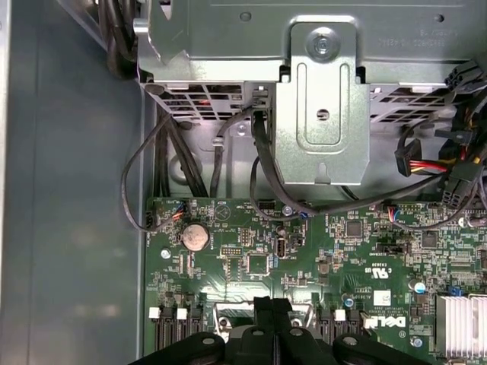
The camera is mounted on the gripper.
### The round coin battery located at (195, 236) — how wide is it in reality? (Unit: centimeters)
2 centimeters

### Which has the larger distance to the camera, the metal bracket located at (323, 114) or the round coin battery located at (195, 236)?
the round coin battery

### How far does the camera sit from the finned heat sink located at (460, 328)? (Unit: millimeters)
220 millimeters

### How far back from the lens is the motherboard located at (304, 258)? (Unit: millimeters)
233 millimeters

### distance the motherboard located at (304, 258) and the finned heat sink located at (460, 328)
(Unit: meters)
0.12 meters

